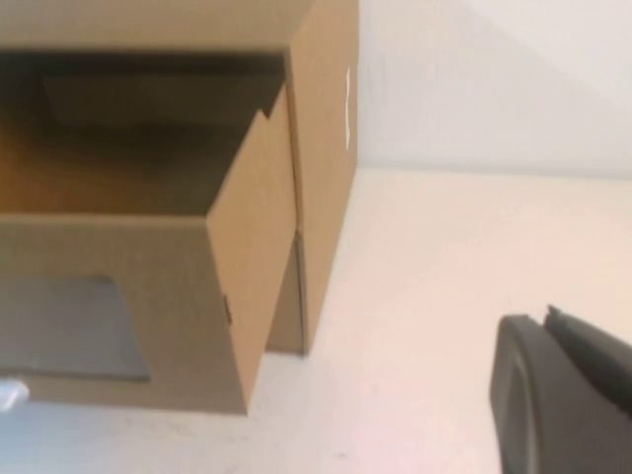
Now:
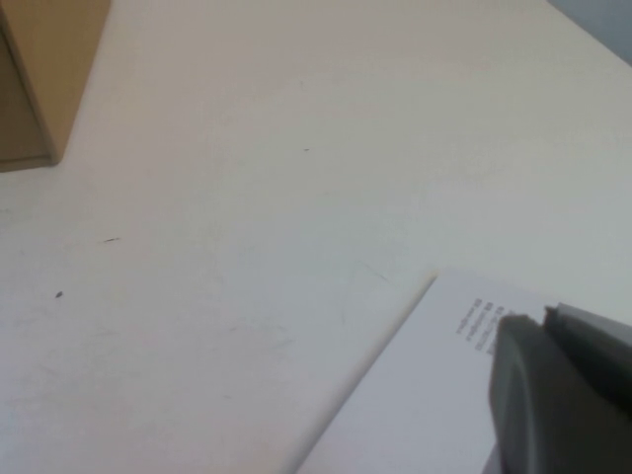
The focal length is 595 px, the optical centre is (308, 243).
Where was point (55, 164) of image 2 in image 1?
[305, 357]
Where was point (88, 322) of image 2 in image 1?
out of view
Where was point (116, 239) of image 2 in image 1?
[347, 457]
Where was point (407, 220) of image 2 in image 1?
out of view
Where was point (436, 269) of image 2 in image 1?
out of view
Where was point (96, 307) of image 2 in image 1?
out of view
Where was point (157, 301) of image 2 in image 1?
out of view
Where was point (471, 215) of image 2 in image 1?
out of view
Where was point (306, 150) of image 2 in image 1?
hidden
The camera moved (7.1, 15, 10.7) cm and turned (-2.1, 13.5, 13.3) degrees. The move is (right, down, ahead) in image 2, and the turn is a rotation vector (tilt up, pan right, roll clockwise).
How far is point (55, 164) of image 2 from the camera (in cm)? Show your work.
In image 1: (305, 357)
Lens distortion: small
With the camera's turn undone = (305, 357) rotated by (2.1, -13.5, -13.3) degrees = (188, 351)
Parallax in y = 351 − 164 = 187 px
Pixels from centre = 351 − 243 = 108 px
Depth = (focal length × move down − pixels from centre × move ahead) ÷ parallax = (595 × 15 − 108 × 10.7) ÷ 187 = (8925 − 1155.6) ÷ 187 = 7769.4 ÷ 187 = 41.5 cm
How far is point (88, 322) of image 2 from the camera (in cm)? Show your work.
In image 1: out of view, so can't triangulate
Depth ≈ 30.7 cm
